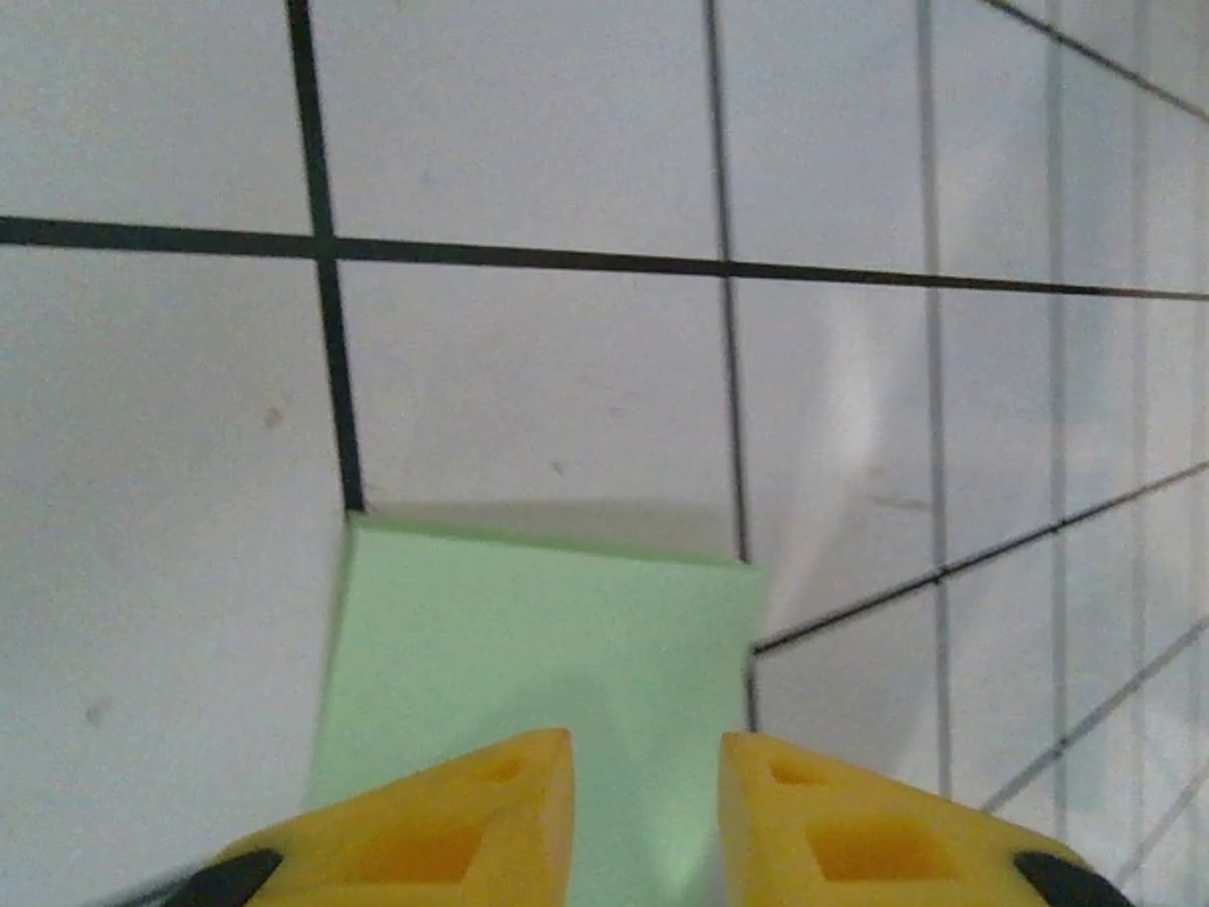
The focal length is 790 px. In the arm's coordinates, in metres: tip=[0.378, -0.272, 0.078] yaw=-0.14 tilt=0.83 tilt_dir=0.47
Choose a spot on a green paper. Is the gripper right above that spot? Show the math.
Green paper: at (480, 637)
Going straight down, the gripper lands at: (394, 660)
Offset right in the picture ~ 0.017 m
Offset up in the picture ~ 0.001 m
Picture right, in the arm's axes = (cos(yaw), sin(yaw)) = (cos(-0.14), sin(-0.14)) = (0.990, -0.140)
Picture up, in the arm's axes = (-sin(yaw), cos(yaw)) = (0.140, 0.990)
Move = offset right * picture right + offset up * picture up = 0.017 * (0.990, -0.140) + 0.001 * (0.140, 0.990) = (0.017, -0.001) m
Goal = tip + move = (0.378, -0.272) + (0.017, -0.001) = (0.395, -0.273) m
Distance to move = sqrt(0.017**2 + (-0.001)**2) = 0.017 m
Lined up (within 0.02 m)? 0.017 < 0.02, so yes
